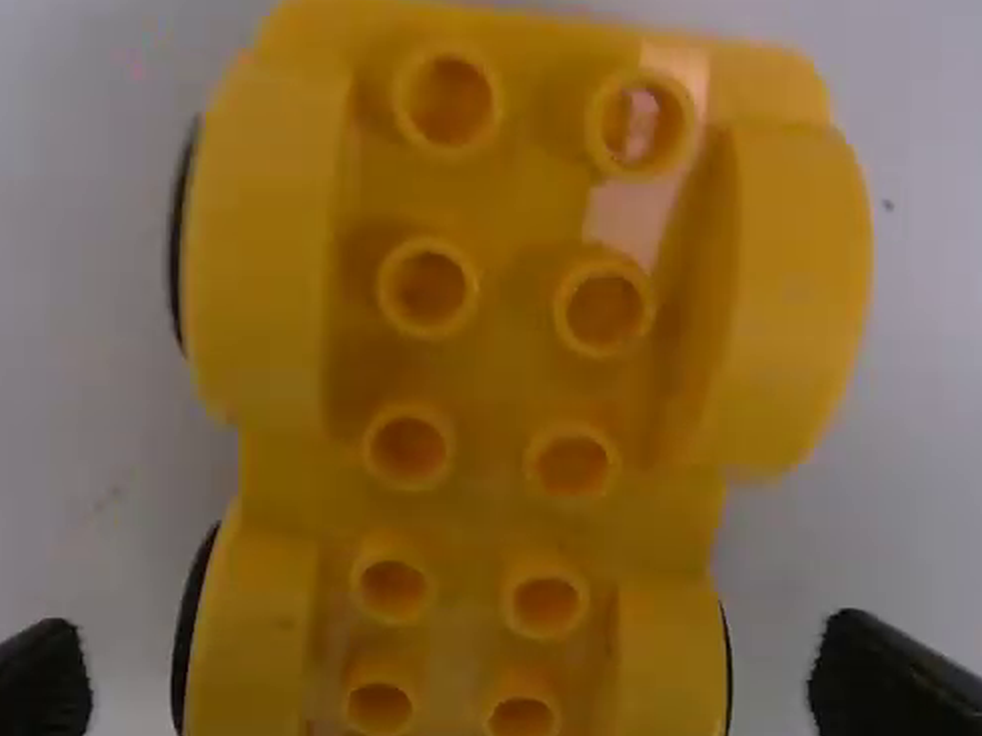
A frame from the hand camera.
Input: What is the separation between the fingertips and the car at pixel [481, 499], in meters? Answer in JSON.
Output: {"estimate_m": 0.028}
